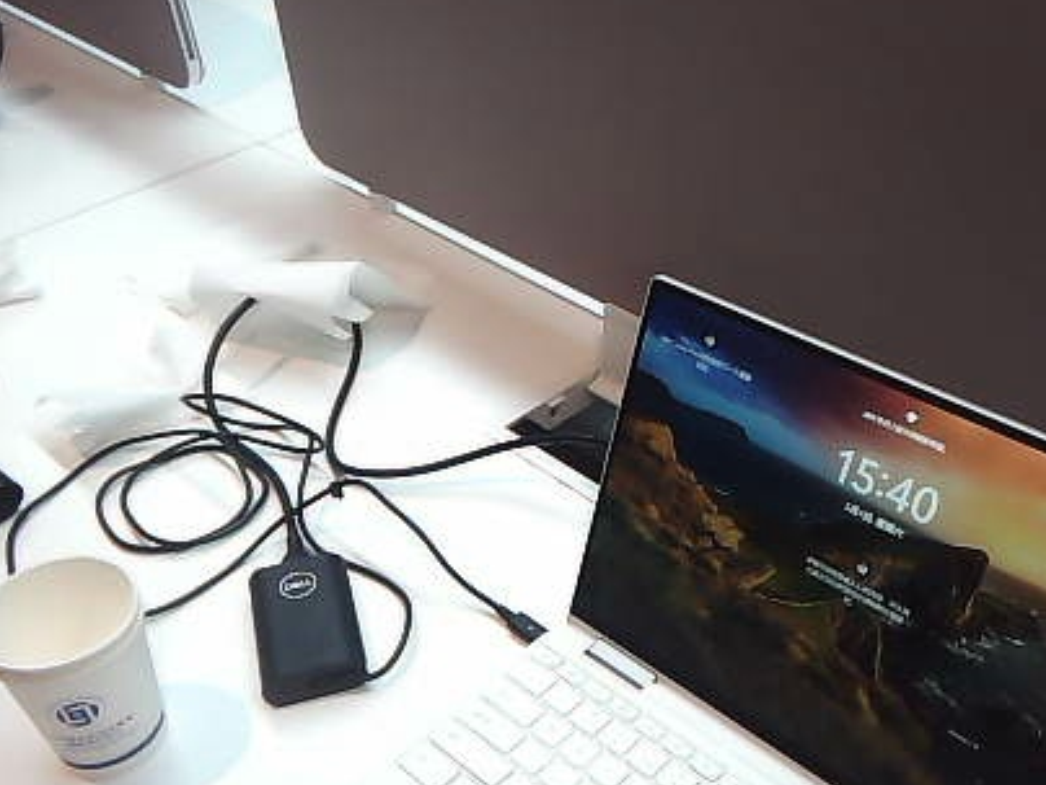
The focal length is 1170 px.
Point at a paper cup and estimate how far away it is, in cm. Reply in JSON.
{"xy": [68, 661], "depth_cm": 52.4}
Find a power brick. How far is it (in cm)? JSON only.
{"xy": [306, 623], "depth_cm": 63.4}
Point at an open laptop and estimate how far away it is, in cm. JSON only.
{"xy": [884, 687], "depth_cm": 53.0}
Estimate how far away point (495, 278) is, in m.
0.94
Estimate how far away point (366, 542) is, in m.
0.71
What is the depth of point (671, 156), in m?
0.73
